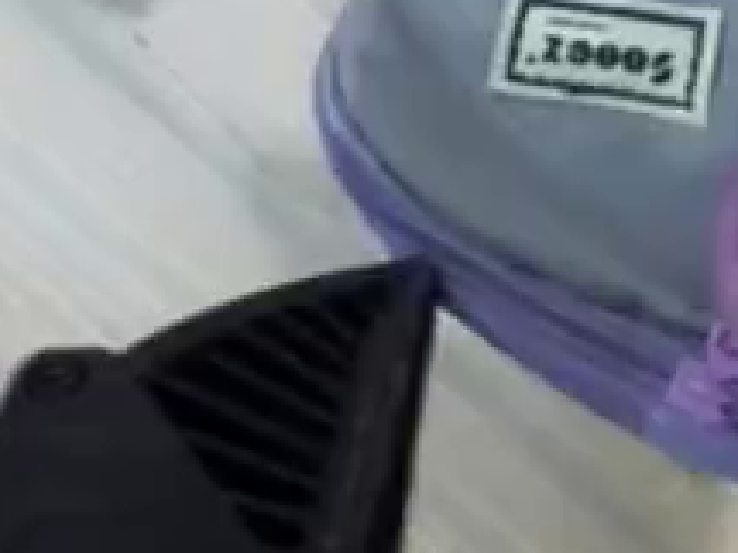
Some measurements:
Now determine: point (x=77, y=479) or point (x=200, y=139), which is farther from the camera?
point (x=200, y=139)
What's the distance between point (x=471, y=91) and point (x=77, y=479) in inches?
4.0
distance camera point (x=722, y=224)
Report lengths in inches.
7.6
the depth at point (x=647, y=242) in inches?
7.7
